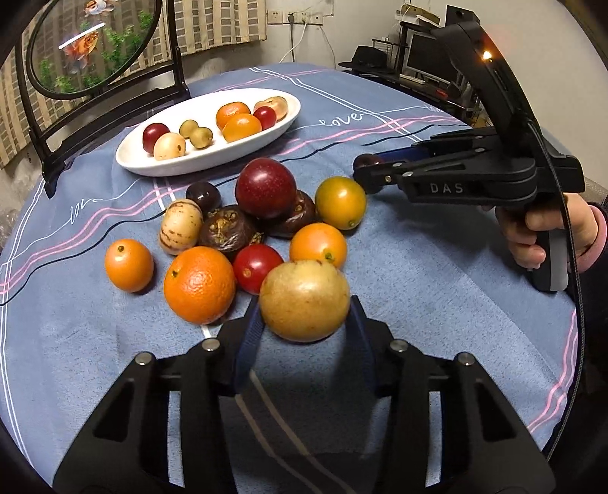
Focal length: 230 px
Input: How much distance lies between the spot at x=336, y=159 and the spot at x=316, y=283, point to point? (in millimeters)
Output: 169 millimeters
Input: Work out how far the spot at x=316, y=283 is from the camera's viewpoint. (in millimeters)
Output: 100 millimeters
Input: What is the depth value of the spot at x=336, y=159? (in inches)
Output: 9.1 inches
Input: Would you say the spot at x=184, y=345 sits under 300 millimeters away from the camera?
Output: yes
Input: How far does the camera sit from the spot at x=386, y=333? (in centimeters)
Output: 8.3 centimeters
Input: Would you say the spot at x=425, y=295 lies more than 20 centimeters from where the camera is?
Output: no
